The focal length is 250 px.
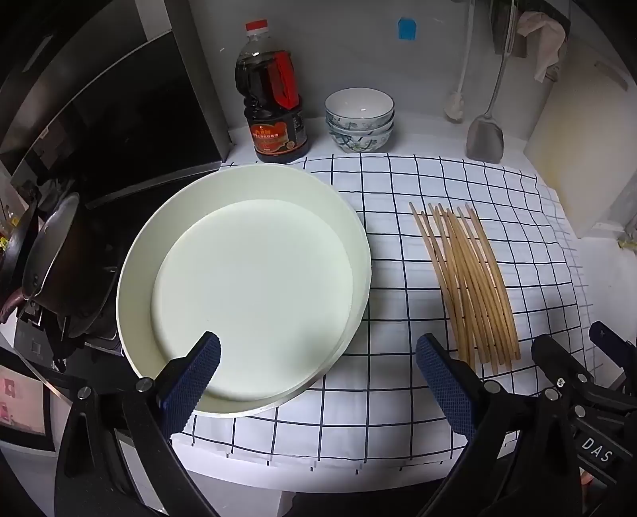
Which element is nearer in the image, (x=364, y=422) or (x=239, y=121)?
(x=364, y=422)

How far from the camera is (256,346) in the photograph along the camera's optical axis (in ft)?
0.78

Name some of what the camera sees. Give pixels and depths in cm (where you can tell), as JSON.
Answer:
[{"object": "dark pan", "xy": [52, 255]}, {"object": "dark sauce bottle", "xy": [275, 103], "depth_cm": 31.5}]

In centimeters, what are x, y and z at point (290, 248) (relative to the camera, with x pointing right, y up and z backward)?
(-3.4, 2.1, -29.1)

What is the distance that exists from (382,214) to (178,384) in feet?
1.06

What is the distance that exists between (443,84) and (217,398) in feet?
2.01

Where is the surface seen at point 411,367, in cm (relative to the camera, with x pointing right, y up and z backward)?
(10.1, -11.0, -23.5)

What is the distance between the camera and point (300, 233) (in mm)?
301

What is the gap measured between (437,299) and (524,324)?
14.6cm

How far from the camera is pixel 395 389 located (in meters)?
0.23

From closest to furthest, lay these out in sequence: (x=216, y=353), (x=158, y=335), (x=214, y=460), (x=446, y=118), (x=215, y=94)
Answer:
(x=216, y=353) → (x=214, y=460) → (x=158, y=335) → (x=215, y=94) → (x=446, y=118)

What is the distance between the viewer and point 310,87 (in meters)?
0.37

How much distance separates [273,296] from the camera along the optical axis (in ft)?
0.86

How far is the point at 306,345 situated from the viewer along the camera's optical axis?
23.5cm

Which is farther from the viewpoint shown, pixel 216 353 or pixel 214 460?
pixel 214 460

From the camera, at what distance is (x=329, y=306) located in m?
0.25

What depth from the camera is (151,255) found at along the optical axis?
0.28m

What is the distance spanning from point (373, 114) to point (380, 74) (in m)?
0.12
